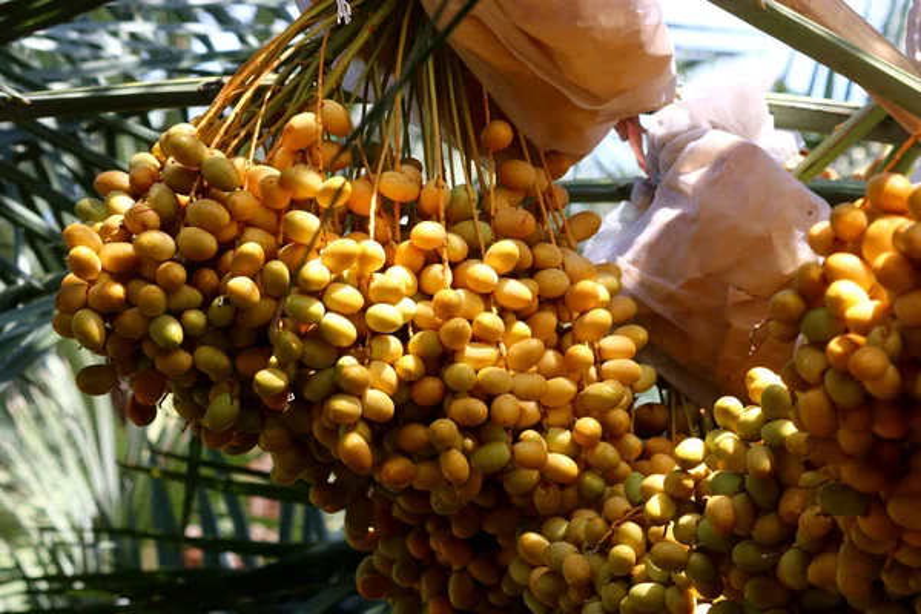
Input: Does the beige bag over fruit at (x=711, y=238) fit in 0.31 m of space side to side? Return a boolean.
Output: true
